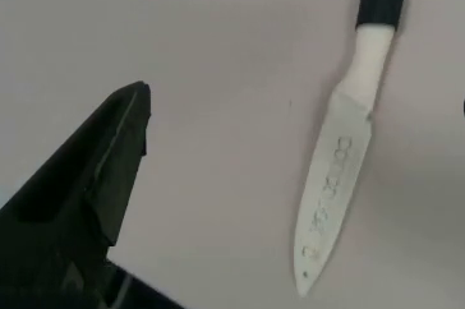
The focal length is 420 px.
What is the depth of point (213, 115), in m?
0.232
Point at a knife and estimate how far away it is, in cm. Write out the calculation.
Location: (341, 142)
Edges: (328, 108), (371, 121)
Size in pixels = sqrt((371 - 328)^2 + (121 - 108)^2) = 45 px
Actual size ≈ 2.3 cm
Distance from the camera = focal length * actual size / size in pixels = 420 * 2.3 / 45 = 21.5 cm
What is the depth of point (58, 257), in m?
0.070
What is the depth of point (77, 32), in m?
0.243
